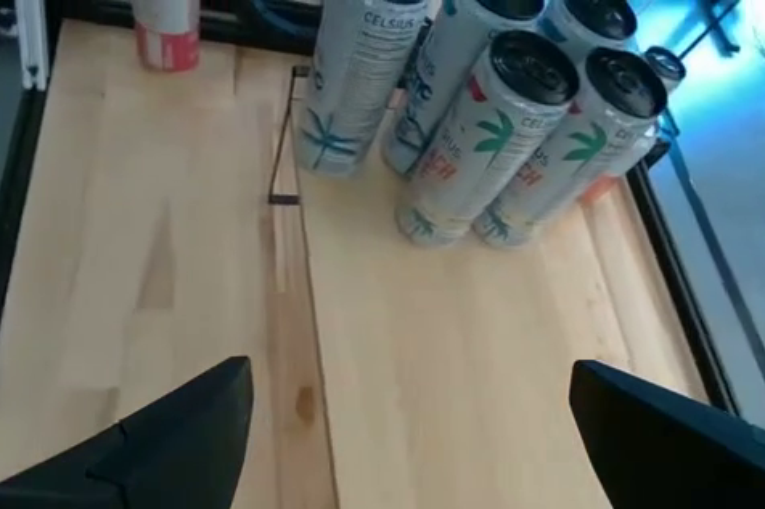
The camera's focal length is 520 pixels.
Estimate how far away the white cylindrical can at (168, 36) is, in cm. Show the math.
Physical size ≈ 6.4 cm
Edges: (135, 36), (198, 36)
Size in the image = 198 - 135 = 63 px
Depth = focal length * physical size / size in the image = 520 * 6.4 / 63 = 52.8 cm
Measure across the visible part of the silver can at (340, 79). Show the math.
Physical size ≈ 5.1 cm
Edges: (311, 73), (391, 91)
Size in the image = sqrt((391 - 311)^2 + (91 - 73)^2) = 82 px
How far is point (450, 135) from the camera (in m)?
0.313
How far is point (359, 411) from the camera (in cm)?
33.0
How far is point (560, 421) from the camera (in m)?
0.370
